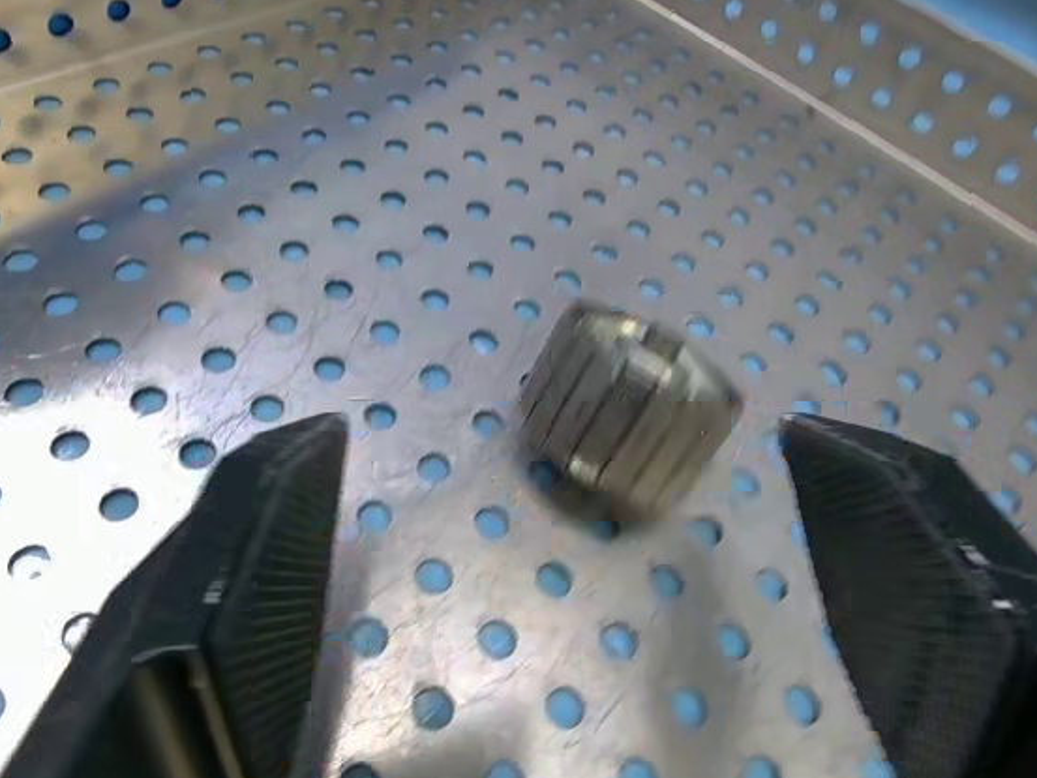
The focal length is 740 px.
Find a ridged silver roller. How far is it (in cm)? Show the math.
Location: (627, 407)
Opposite edges: (541, 356), (709, 458)
Size in the image = sqrt((709 - 541)^2 + (458 - 356)^2) = 197 px
True size ≈ 3.5 cm
Depth = focal length * true size / size in the image = 740 * 3.5 / 197 = 13.1 cm
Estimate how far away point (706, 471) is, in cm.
14.9
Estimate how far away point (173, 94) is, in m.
0.19
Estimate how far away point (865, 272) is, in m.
0.20
